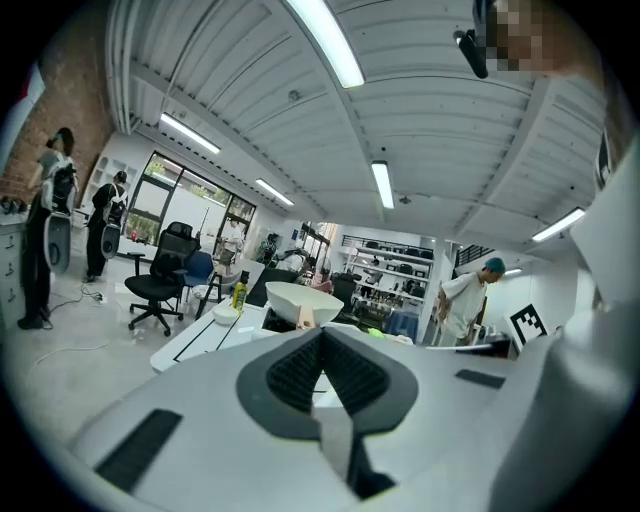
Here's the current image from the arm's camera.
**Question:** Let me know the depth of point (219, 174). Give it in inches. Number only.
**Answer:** 126.6

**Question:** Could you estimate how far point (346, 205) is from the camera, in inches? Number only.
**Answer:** 149.6

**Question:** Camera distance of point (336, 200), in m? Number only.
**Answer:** 3.702

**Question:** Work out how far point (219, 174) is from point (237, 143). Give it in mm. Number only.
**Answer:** 1670

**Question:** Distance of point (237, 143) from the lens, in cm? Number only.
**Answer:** 205.5

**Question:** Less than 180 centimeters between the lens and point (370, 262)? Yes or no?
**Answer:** no

